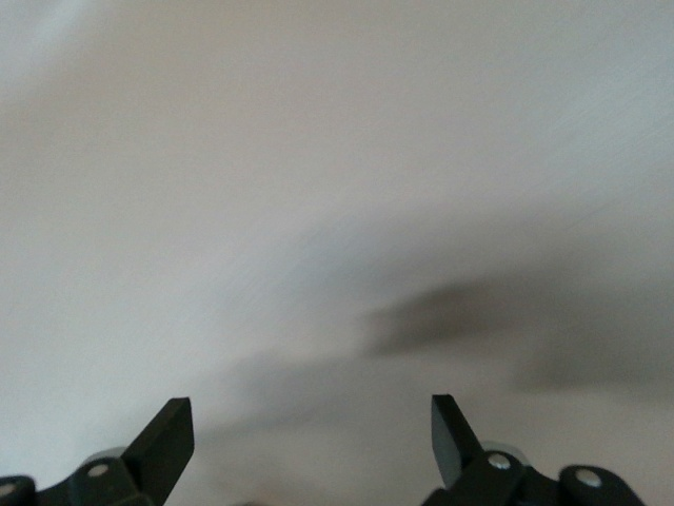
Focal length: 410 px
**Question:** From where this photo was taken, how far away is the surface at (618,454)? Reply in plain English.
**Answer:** The range from the camera to the surface at (618,454) is 159 mm.

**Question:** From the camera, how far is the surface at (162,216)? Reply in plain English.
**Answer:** The surface at (162,216) has a depth from the camera of 238 mm.

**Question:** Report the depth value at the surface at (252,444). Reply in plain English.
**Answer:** The z-distance from the camera to the surface at (252,444) is 237 mm.

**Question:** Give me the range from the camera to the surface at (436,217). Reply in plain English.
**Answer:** The camera's distance to the surface at (436,217) comes out to 175 mm.

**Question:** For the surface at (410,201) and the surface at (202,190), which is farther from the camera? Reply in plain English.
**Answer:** Between the surface at (410,201) and the surface at (202,190), the greater distance from the camera belongs to the surface at (202,190).

